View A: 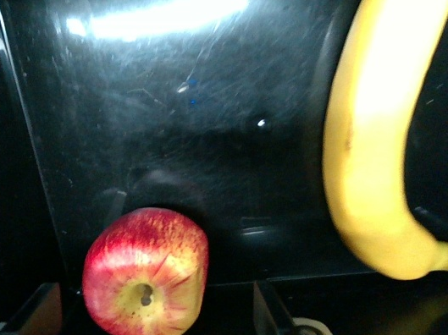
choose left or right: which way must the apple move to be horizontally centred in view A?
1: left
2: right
2
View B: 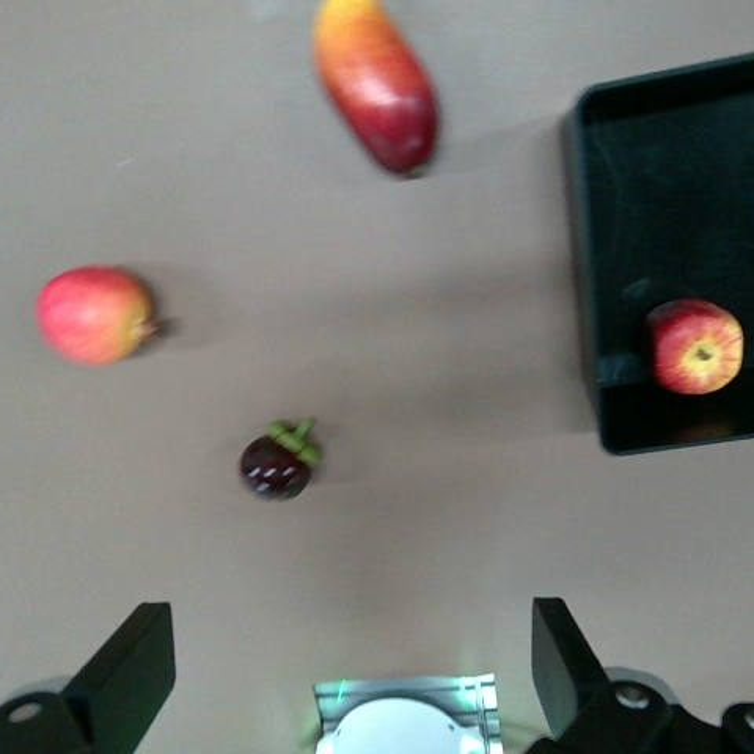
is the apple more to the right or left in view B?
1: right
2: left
1
